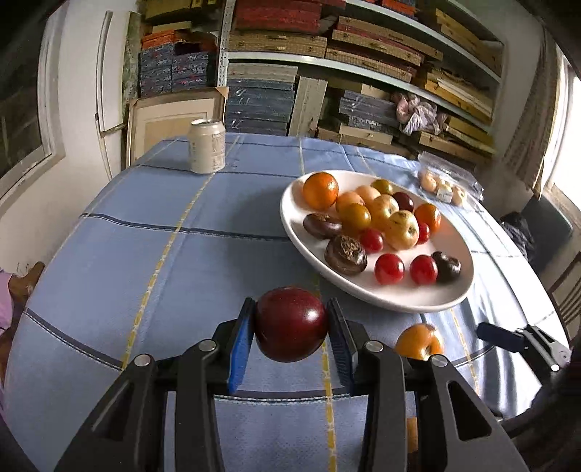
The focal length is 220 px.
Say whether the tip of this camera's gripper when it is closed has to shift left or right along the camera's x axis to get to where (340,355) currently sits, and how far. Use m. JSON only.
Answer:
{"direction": "right", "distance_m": 0.020}

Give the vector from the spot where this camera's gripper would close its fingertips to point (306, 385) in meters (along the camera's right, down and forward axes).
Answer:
(0.011, 0.064, 0.007)

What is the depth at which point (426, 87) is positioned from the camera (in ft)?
2.859

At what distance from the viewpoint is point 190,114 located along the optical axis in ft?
3.232

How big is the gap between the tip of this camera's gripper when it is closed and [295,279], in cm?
8.0

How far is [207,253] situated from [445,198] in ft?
1.596

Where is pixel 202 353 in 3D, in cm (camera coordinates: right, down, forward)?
(-3.3, 3.9, 7.1)

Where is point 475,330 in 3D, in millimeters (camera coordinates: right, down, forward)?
(209, 96, 177)

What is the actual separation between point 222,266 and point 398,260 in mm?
168

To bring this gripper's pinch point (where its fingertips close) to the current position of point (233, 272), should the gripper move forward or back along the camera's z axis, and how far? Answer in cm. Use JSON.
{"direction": "forward", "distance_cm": 7.4}

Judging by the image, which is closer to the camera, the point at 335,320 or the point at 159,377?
the point at 159,377

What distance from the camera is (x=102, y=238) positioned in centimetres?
19.8

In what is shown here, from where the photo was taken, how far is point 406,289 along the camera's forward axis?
20.4cm

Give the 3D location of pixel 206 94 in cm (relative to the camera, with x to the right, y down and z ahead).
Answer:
(-46.4, -83.1, 94.9)

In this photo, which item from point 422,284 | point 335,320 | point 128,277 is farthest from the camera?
point 422,284

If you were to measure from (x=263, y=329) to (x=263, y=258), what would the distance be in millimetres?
127

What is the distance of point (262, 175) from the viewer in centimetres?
36.1

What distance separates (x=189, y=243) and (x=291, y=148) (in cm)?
35.8

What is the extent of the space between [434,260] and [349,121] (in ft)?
3.885

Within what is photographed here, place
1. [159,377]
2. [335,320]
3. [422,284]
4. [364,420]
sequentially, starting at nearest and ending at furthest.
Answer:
[159,377] → [335,320] → [364,420] → [422,284]

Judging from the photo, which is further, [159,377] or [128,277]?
[128,277]

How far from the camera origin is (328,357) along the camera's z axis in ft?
0.512

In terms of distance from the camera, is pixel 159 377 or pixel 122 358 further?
pixel 122 358

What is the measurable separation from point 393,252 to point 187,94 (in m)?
1.325

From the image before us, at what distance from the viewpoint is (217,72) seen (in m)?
0.925

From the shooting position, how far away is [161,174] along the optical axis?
1.073 feet

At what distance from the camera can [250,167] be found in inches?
14.93
